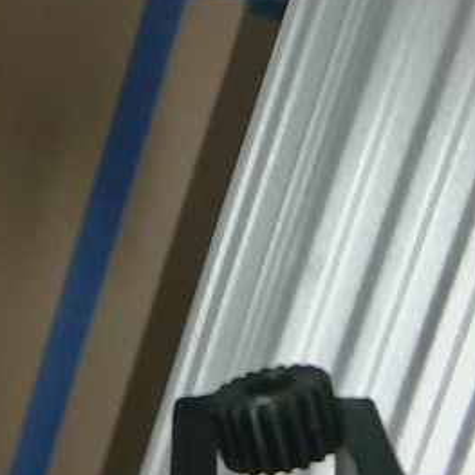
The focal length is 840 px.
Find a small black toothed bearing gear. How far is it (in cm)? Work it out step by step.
Location: (279, 421)
Opposite edges: (218, 428), (338, 411)
Span in the image = √((338 − 218)² + (428 − 411)²) = 121 px
True span ≈ 2.1 cm
Distance from the camera = focal length × true span ÷ span in the image = 840 × 2.1 ÷ 121 = 14.6 cm
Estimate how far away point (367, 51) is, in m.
0.219
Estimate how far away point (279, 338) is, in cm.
22.7
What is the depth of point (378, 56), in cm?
21.9
